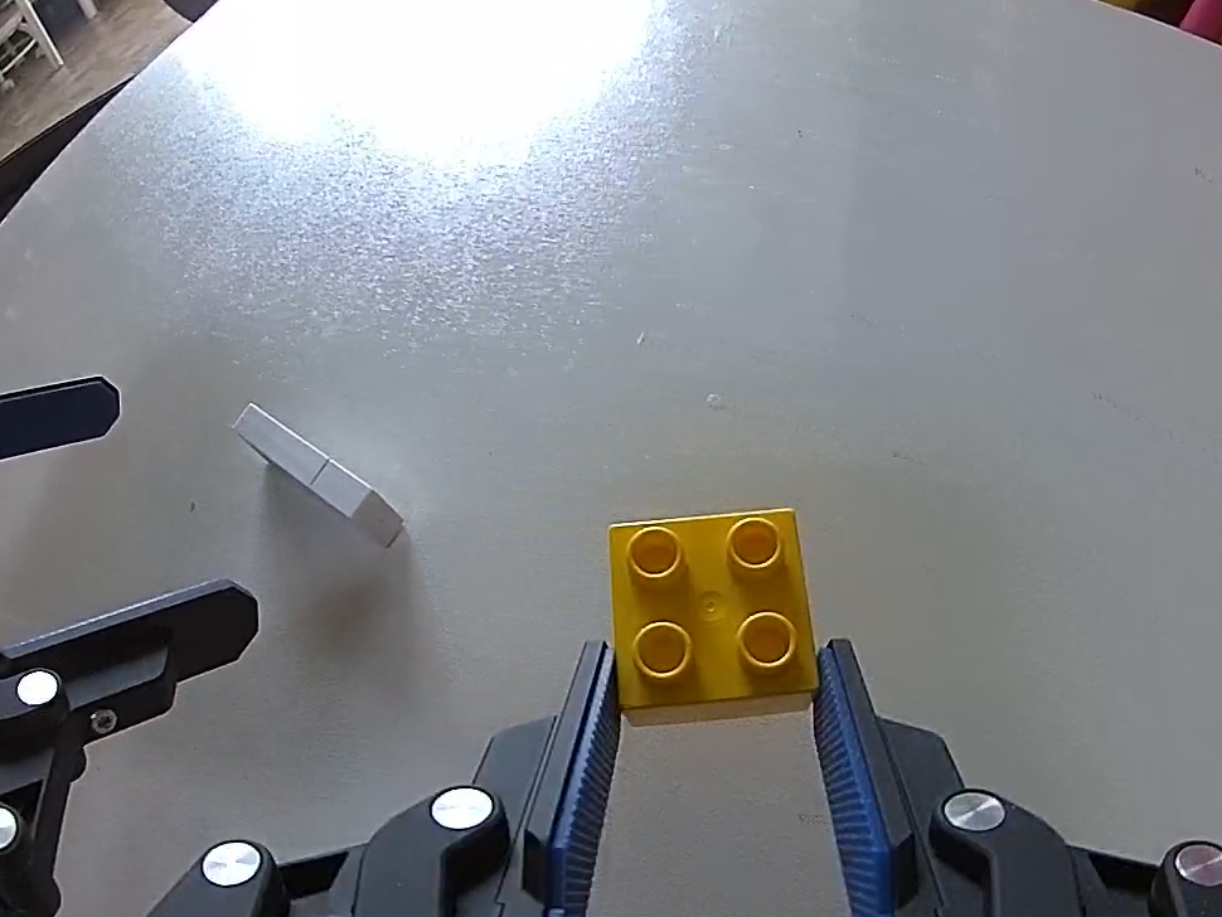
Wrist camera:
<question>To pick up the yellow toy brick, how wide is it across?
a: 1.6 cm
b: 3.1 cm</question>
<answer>b</answer>
